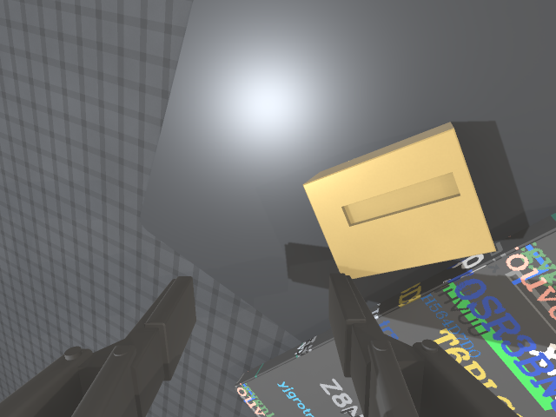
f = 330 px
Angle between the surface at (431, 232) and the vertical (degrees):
90
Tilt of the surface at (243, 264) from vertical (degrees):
90
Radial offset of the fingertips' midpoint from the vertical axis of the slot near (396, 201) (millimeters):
74
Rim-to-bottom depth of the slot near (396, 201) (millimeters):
4
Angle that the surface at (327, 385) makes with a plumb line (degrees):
90
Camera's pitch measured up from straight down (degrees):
31
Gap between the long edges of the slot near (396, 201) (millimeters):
10
